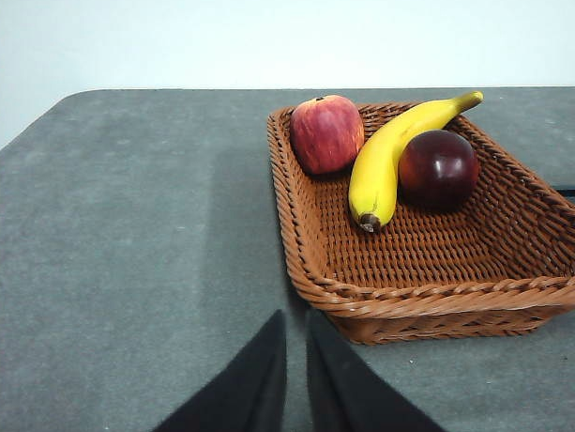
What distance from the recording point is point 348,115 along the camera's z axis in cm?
39.2

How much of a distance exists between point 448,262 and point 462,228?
0.169ft

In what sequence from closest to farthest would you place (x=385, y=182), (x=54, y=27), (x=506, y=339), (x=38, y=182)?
(x=506, y=339) → (x=385, y=182) → (x=38, y=182) → (x=54, y=27)

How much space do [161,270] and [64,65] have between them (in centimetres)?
50.6

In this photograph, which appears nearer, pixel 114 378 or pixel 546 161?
pixel 114 378

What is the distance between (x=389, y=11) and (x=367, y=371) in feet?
2.259

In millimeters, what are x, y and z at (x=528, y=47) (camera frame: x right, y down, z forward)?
(403, -282, 708)

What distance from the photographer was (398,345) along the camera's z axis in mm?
261

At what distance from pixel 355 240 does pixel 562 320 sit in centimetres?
14.9

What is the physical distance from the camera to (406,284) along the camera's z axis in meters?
0.295

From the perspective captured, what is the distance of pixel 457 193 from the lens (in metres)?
0.346

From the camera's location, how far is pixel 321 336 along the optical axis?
10.2cm

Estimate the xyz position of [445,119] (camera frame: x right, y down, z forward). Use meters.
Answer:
(0.154, -0.094, 0.416)

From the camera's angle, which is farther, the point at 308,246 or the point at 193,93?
the point at 193,93

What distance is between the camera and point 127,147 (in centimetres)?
50.5

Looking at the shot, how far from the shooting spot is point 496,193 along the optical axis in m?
0.338

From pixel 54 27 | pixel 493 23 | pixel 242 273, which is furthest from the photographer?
pixel 493 23

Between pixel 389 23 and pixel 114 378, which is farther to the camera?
pixel 389 23

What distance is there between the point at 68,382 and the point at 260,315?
114 millimetres

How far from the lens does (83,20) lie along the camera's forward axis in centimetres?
63.4

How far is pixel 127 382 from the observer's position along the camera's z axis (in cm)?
23.8

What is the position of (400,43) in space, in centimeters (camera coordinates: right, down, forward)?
(18.2, -27.9, 69.1)

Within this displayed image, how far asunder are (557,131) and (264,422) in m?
0.625
